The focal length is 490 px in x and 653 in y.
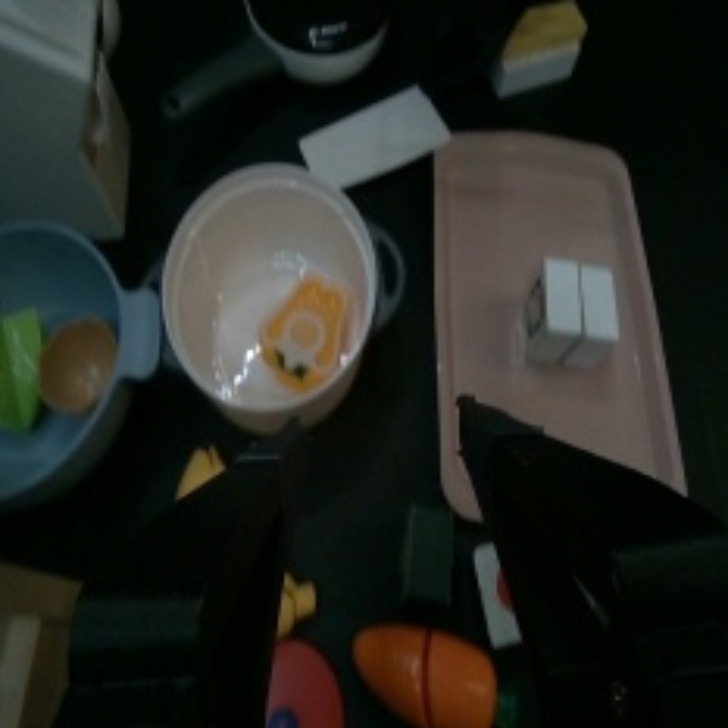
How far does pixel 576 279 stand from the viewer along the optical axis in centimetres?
30.8

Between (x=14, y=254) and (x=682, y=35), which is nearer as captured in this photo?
(x=14, y=254)

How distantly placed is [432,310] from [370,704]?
19.1cm

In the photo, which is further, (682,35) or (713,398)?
(682,35)

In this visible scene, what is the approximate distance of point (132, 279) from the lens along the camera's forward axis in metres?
0.35

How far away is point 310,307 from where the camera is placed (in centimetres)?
32.0

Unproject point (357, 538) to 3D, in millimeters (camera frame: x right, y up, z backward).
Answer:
(-4, -79, -297)

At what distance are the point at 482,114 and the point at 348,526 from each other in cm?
27.9

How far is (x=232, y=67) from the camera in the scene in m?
0.38

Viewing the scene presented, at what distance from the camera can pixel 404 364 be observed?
335mm

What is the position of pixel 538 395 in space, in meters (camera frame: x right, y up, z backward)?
(0.118, -0.016, -0.328)

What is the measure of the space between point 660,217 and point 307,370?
29.6 centimetres

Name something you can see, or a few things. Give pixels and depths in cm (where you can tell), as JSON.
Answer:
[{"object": "carrot", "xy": [426, 676], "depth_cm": 23.8}, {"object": "sushi cube", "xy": [573, 310], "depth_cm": 30.1}, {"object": "cleaver", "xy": [373, 139], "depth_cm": 39.0}, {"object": "white pot", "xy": [198, 351]}]

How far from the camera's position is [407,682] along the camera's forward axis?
23.8 centimetres

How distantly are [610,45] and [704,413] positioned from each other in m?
0.27

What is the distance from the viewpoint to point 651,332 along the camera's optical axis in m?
0.33

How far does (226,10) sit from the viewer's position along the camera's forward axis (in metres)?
0.44

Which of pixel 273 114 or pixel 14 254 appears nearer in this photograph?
pixel 14 254
